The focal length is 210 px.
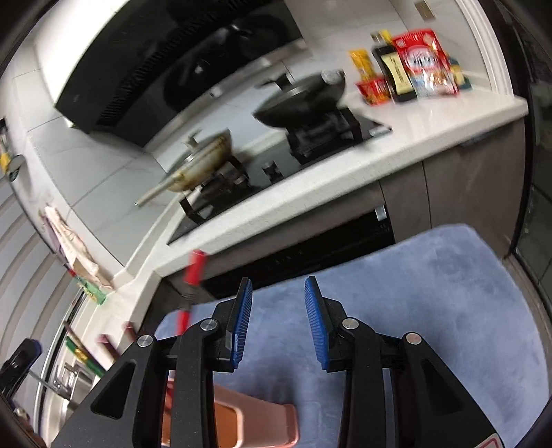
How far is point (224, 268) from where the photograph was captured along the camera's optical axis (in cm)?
57.9

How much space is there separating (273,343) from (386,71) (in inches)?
31.38

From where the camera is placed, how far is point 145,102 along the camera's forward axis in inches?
25.11

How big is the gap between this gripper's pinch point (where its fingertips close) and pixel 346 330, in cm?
6.2

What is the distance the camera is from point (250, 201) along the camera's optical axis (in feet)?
1.760

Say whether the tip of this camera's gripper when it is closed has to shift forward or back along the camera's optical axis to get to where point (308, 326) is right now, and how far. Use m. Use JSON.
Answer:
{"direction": "forward", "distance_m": 0.142}

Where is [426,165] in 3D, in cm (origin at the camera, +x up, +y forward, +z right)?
(14.8, 37.8, 33.3)

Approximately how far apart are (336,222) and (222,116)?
73.3 cm

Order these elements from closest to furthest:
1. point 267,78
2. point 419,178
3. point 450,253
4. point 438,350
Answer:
point 438,350, point 450,253, point 419,178, point 267,78

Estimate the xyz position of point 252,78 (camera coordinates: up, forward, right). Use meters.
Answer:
(0.657, 0.740, -0.106)

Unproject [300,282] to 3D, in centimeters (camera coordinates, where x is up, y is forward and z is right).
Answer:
(-8.2, 33.9, 3.7)

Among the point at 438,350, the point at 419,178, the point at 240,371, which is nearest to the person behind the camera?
the point at 438,350

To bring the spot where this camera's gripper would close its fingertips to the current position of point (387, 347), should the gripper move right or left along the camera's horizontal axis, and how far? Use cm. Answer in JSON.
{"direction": "right", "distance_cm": 4.1}

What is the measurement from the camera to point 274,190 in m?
0.508

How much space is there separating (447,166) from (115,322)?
100.4 centimetres

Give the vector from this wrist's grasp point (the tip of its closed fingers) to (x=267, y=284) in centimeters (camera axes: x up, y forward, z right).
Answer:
(-12.1, 49.3, -3.0)

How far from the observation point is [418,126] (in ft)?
1.244

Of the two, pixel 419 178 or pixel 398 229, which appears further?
pixel 398 229

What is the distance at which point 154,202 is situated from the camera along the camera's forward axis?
0.865 meters

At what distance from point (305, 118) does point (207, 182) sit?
0.431m

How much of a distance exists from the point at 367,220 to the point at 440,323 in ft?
1.104

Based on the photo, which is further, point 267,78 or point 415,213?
point 267,78

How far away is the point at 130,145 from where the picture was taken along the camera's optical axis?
0.806 meters

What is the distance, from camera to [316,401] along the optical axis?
184mm

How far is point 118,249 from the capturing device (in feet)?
2.023

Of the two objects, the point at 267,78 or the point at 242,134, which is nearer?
the point at 267,78

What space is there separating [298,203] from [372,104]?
22.89 inches
